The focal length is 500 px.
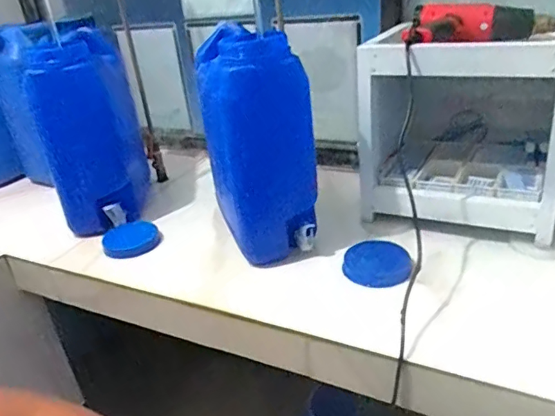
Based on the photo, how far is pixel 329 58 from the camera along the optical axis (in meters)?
1.304

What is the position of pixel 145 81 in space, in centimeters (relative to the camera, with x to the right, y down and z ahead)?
(-42.0, -40.1, 159.0)

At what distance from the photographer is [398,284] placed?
87.9 centimetres

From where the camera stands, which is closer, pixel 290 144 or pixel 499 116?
pixel 290 144

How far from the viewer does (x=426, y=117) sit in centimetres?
109.9

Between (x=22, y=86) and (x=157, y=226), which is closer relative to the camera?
(x=157, y=226)

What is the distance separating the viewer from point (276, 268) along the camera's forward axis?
991 millimetres

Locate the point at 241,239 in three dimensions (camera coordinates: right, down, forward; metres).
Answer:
(-0.073, 0.064, 1.002)

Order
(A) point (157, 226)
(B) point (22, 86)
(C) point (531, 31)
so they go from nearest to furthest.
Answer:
(C) point (531, 31) < (A) point (157, 226) < (B) point (22, 86)

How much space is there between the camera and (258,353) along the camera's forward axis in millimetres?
836

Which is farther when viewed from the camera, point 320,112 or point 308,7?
point 320,112

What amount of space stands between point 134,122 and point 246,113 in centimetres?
59.0

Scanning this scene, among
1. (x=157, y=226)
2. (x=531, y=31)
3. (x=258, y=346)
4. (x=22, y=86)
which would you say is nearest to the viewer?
(x=258, y=346)

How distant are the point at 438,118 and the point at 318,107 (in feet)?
1.302

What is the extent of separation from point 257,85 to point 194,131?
69.9 cm

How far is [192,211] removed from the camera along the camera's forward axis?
1.186 m

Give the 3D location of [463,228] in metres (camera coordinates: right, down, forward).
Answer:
(0.359, 0.040, 0.966)

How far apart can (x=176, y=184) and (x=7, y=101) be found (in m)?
0.625

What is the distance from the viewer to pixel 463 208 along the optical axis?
0.946 m

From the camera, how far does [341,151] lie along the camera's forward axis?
1293 millimetres

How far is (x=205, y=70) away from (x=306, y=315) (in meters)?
0.506

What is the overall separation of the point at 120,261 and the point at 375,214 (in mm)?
556

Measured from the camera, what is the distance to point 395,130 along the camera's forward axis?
996 millimetres
